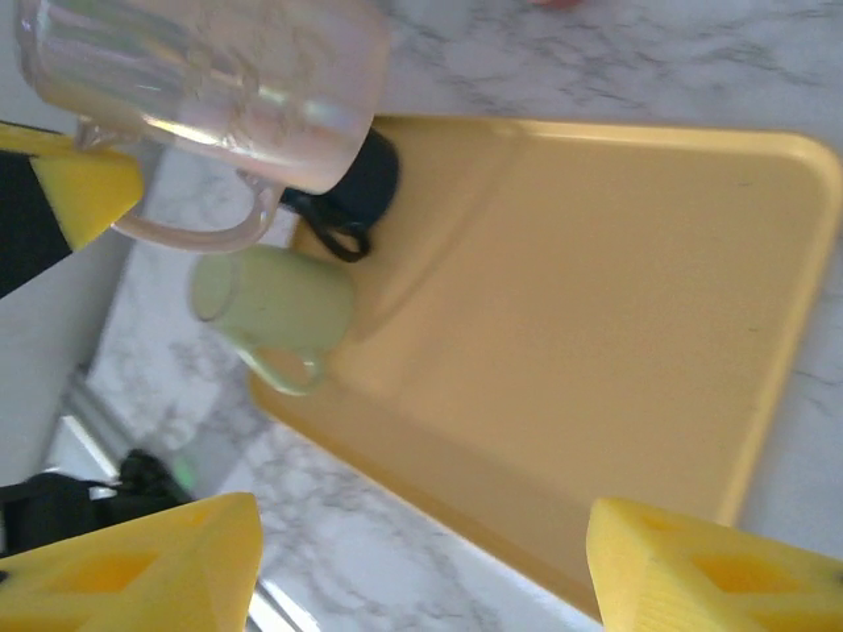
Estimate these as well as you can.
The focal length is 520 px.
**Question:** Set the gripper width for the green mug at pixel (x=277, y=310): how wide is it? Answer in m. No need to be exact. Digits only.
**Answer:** 0.08

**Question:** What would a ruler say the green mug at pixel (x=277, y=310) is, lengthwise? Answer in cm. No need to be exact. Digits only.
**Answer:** 12

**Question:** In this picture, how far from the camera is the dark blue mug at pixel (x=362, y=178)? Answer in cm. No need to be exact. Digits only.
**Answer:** 38

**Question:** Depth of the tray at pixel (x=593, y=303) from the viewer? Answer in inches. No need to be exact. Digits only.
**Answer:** 12

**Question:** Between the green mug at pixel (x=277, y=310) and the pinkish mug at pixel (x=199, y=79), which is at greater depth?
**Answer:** green mug

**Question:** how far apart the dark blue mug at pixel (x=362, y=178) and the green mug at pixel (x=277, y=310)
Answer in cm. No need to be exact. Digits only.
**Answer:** 12

